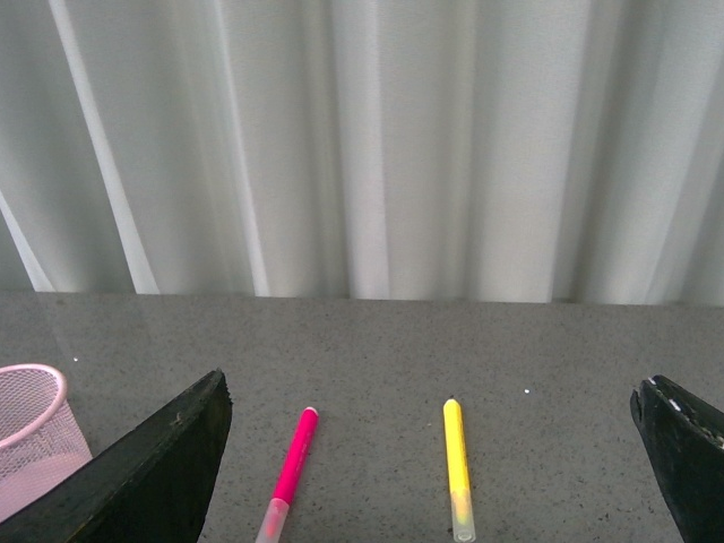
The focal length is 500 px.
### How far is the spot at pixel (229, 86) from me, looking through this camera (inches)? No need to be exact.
Approx. 20 in

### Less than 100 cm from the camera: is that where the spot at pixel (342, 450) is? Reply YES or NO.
YES

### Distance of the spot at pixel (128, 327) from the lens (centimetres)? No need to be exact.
Approx. 60 cm

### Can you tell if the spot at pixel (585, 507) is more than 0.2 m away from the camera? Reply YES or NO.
YES

